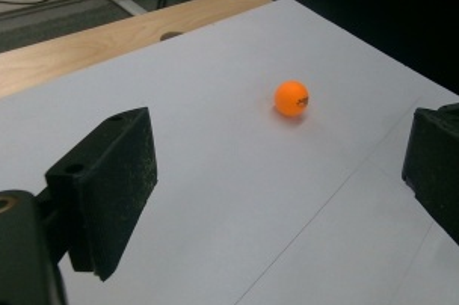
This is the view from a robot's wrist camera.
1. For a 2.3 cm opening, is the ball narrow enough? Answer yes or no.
No.
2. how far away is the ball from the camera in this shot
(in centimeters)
36.6
